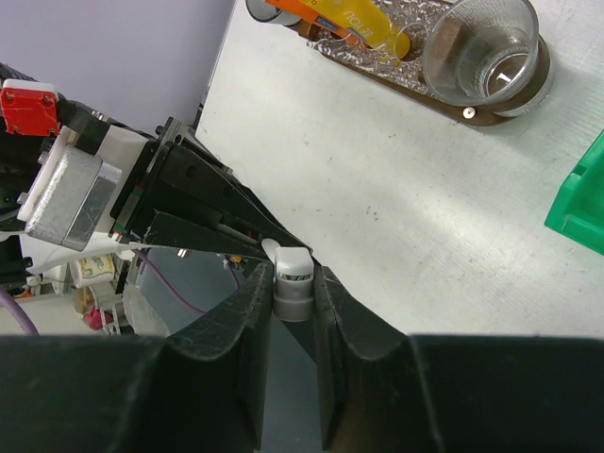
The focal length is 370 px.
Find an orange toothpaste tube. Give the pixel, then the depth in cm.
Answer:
(349, 14), 33.2 cm

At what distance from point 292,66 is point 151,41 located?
290mm

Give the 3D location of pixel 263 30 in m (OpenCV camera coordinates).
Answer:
(-0.061, -0.327, 0.621)

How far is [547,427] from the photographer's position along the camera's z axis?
0.094 ft

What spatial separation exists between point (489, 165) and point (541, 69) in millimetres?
123

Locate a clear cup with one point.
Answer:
(485, 48)

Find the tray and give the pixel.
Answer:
(412, 92)

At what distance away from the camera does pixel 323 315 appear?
93mm

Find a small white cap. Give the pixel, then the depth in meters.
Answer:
[293, 288], 0.131 meters

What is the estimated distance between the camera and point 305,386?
612 mm

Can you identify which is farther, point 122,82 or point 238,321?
point 122,82

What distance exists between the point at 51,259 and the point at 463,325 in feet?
1.707

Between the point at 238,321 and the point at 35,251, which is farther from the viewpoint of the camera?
the point at 35,251

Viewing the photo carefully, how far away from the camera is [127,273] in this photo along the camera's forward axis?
3.493 ft

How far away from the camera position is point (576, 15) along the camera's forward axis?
0.339 meters

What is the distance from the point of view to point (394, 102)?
47.0 centimetres

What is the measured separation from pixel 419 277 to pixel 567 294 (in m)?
0.153

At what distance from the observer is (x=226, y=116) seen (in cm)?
70.5

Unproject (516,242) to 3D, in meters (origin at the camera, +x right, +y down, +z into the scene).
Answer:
(0.226, 0.018, 0.385)

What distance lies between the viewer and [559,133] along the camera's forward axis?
0.354 meters

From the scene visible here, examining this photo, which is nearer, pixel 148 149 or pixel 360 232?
pixel 148 149
